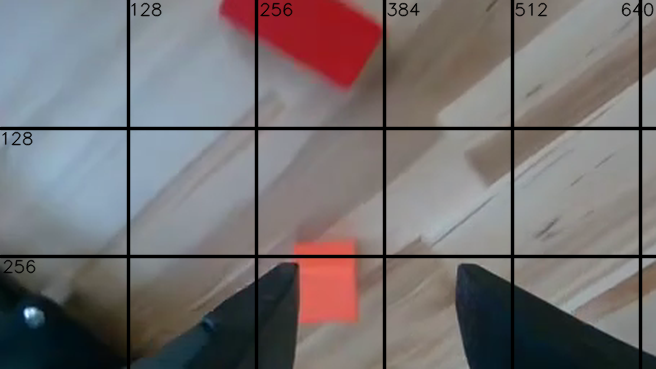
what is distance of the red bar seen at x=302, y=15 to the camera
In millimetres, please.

187 millimetres

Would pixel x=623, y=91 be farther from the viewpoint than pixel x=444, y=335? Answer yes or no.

no

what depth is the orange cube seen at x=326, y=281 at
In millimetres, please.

213 millimetres

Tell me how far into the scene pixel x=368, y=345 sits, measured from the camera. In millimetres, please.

265 millimetres

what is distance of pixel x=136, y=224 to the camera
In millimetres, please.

246 millimetres

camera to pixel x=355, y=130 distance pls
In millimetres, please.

221 millimetres

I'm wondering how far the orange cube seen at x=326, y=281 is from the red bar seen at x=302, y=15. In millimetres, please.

115 millimetres

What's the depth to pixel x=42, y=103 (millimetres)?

226 millimetres

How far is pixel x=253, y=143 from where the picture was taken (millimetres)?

227 millimetres

